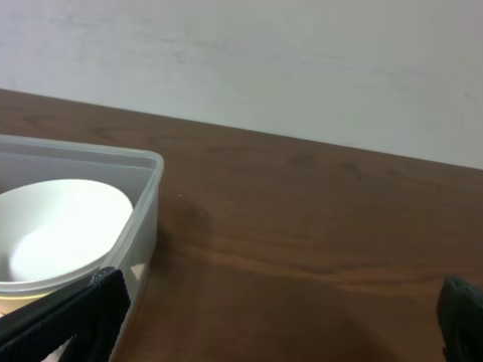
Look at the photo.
From the wrist camera, does the white bowl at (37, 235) show up left or right of the gripper?
left
How far into the scene is the white bowl, counting from the camera in cm? Round it.
26
